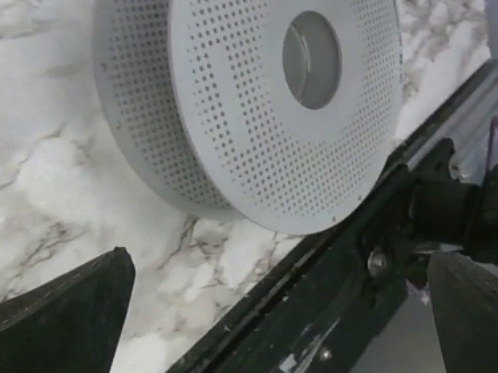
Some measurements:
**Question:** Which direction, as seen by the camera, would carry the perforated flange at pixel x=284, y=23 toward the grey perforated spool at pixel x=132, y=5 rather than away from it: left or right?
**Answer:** Left.

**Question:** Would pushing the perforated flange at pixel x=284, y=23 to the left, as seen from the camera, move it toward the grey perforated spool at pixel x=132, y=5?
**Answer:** Yes.

